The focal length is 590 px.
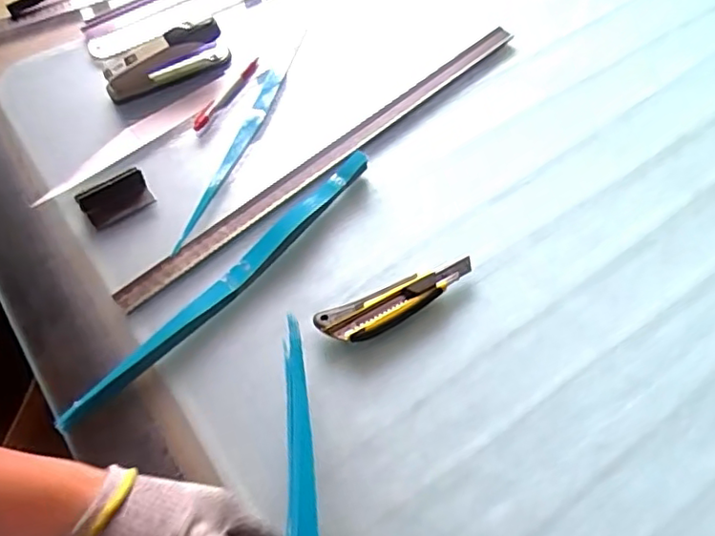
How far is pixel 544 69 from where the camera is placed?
731 mm

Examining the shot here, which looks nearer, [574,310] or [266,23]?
[574,310]

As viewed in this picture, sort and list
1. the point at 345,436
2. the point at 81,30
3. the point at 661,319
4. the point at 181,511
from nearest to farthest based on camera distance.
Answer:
1. the point at 181,511
2. the point at 345,436
3. the point at 661,319
4. the point at 81,30

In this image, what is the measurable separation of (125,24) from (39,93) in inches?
5.33

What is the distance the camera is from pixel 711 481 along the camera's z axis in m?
0.514

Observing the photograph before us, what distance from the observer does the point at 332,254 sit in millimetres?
598

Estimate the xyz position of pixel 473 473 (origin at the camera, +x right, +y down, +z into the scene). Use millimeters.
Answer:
(100, 178, 511)

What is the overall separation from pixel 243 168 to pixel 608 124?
0.431 meters

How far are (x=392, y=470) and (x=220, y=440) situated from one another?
161 mm

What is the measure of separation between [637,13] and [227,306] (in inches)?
26.03

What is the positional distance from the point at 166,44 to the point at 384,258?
13.85 inches

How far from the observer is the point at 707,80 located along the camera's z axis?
0.741 metres

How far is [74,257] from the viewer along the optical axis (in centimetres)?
58.0

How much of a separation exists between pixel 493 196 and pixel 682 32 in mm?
389

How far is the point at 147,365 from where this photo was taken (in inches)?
20.92

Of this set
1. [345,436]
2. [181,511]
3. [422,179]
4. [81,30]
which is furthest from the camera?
[81,30]

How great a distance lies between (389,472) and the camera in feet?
1.660

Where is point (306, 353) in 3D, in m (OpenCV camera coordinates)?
(-0.046, 0.078, 0.542)

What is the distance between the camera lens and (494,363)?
1.830ft

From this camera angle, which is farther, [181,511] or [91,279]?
[91,279]

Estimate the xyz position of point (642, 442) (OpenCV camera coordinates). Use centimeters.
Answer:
(25.5, 15.6, 52.7)

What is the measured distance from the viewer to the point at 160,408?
522 millimetres

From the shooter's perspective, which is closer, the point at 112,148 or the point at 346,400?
the point at 346,400
